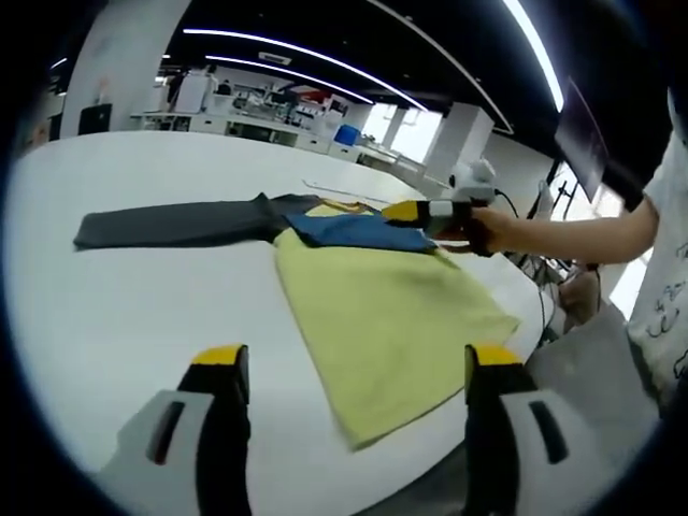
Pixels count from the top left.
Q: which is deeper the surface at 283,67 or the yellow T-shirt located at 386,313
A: surface at 283,67
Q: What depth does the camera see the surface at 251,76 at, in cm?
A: 443.9
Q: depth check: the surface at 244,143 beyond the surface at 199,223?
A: yes
